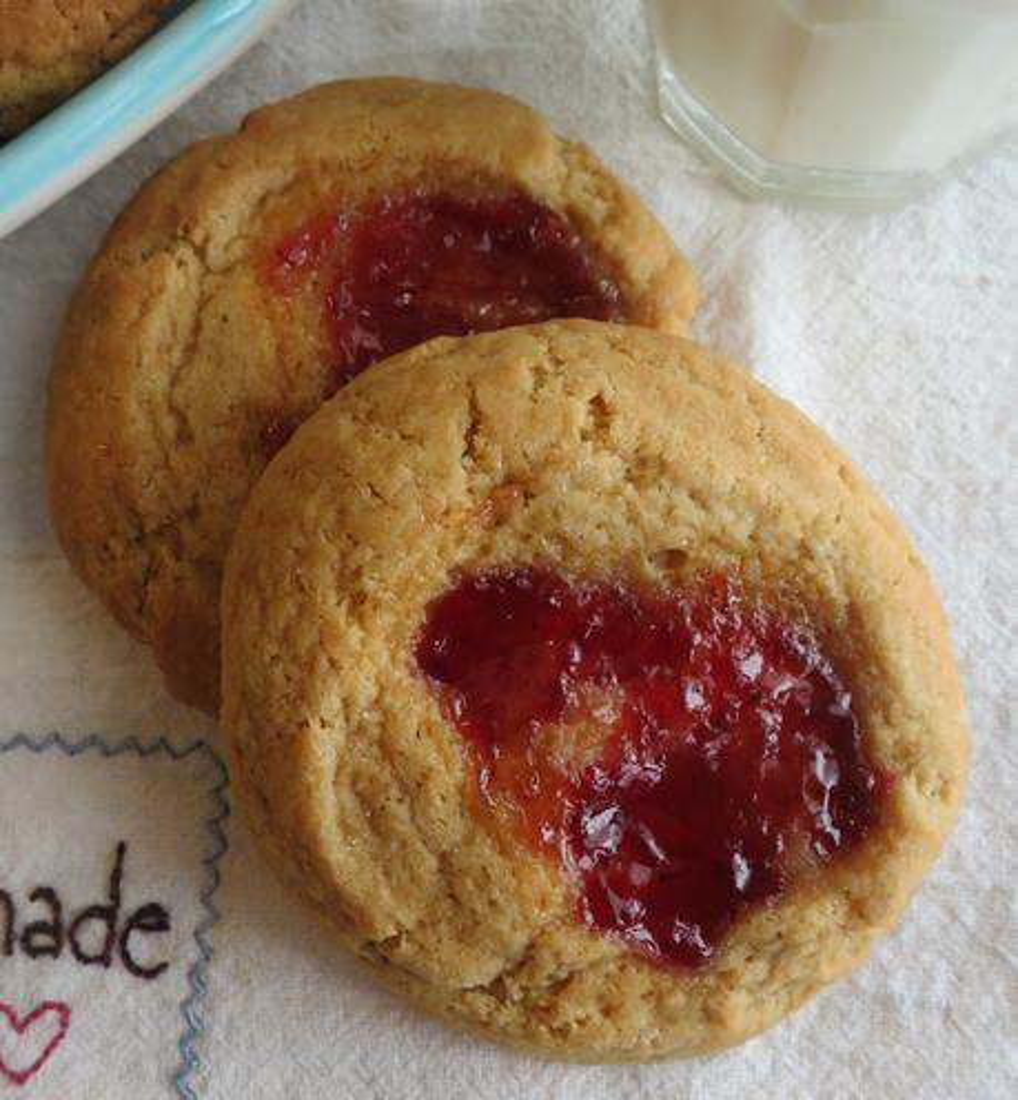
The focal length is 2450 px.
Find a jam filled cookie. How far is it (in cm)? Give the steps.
Position in the image: (588, 688)
Opposite edges: (302, 429), (868, 948)
Apparent span = sqrt((868 - 302)^2 + (948 - 429)^2) = 768 px
Actual span ≈ 7.7 cm
Depth = focal length * actual span / apparent span = 2450 * 7.7 / 768 = 24.6 cm
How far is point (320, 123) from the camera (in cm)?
27.0
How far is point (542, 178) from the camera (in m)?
0.270
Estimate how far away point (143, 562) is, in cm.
26.2
